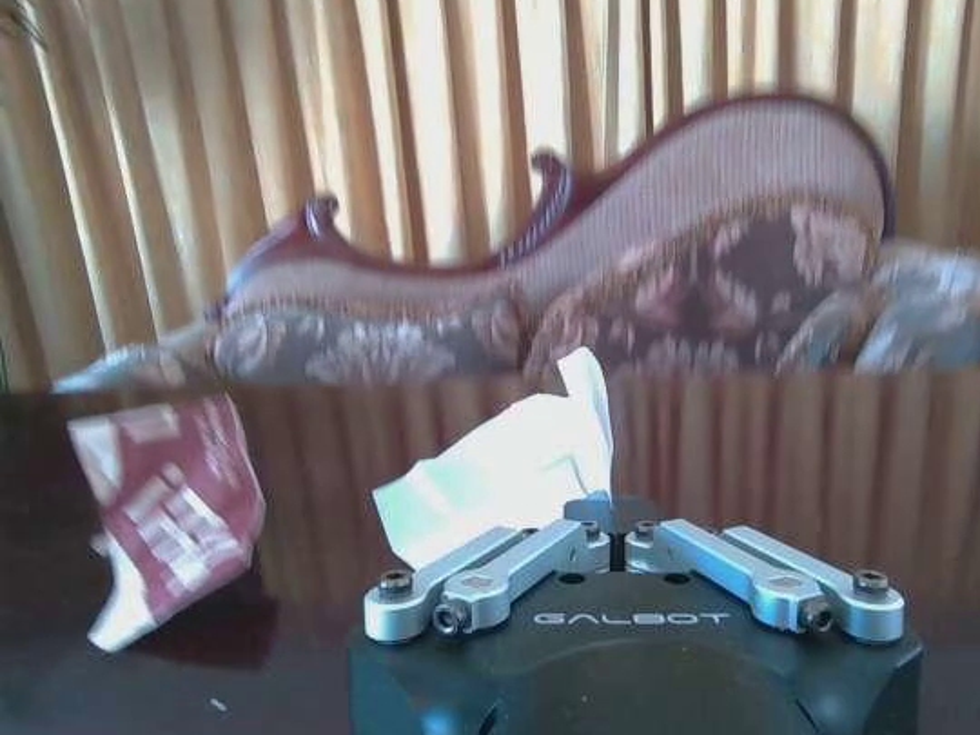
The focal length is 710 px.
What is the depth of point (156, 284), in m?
2.393
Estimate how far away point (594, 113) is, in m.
2.162
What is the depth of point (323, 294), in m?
1.653
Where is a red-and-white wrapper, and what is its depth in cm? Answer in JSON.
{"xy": [167, 469], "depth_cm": 33.6}
